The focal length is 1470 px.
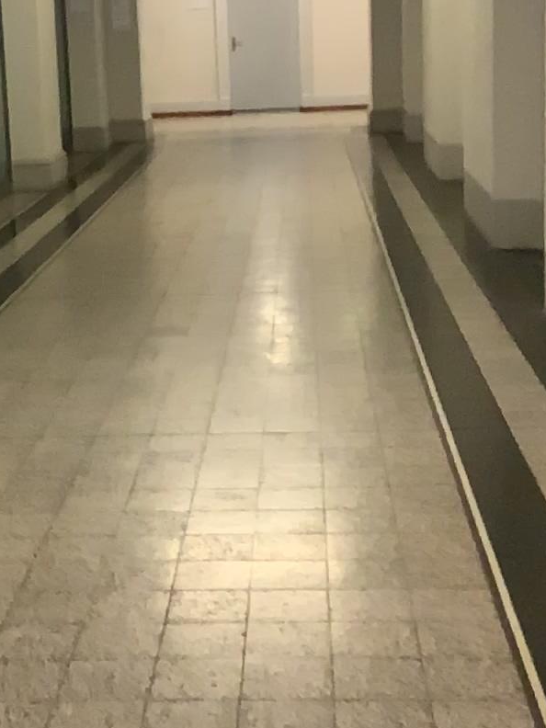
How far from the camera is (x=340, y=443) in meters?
4.91

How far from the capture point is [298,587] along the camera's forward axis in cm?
379

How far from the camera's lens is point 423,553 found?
13.1 ft

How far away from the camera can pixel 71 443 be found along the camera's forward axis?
16.3ft

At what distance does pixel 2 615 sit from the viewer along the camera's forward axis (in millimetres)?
3660
